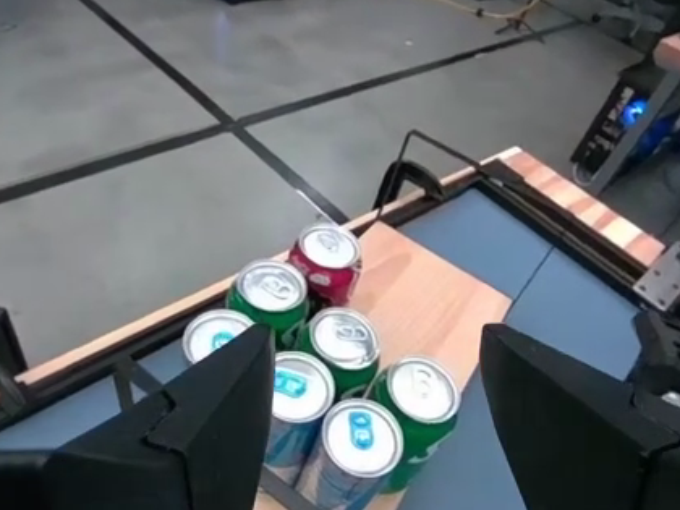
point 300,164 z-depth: 214 cm
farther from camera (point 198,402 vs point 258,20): point 258,20
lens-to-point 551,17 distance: 399 cm
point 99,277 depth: 157 cm
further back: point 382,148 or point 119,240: point 382,148
